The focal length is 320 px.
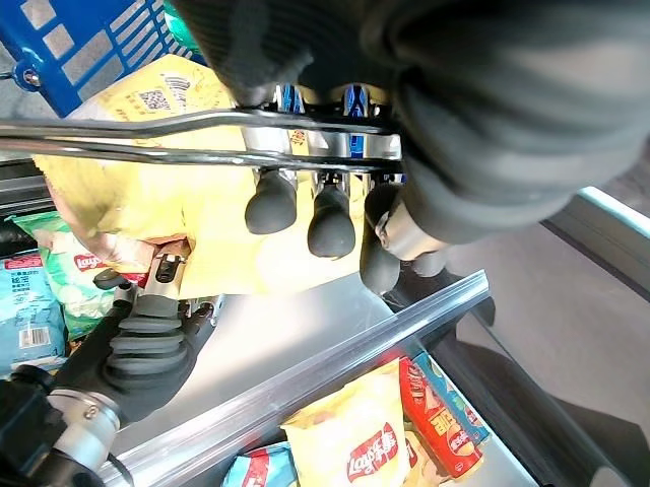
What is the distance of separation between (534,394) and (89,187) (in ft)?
3.19

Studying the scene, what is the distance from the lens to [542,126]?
4.8 centimetres

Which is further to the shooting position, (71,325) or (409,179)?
(71,325)

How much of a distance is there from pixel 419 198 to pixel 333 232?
4.0 centimetres

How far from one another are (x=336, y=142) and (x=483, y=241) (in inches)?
32.76

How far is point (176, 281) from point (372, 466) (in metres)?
0.33

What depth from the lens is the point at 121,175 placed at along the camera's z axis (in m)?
0.18

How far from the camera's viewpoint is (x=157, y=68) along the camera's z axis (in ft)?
0.67

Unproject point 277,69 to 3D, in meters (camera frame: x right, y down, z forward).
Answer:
(-0.013, -0.046, 0.075)

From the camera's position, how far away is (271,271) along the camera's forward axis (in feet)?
0.70

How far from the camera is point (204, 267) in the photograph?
0.21 meters

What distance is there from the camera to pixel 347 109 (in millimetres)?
98

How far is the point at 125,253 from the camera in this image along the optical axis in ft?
0.67

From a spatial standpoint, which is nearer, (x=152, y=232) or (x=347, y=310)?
(x=152, y=232)

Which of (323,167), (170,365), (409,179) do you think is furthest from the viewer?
(170,365)

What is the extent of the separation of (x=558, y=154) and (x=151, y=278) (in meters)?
0.23

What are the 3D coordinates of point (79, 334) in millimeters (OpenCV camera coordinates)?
(-415, 119, 519)

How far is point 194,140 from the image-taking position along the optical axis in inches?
6.64

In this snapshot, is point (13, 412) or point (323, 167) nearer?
point (323, 167)

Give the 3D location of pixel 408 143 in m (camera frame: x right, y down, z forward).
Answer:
(0.017, -0.026, 0.069)

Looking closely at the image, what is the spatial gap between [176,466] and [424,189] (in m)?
0.36

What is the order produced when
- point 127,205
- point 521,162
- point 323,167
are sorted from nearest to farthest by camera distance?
point 521,162, point 323,167, point 127,205

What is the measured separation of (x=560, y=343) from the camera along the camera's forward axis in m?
0.73
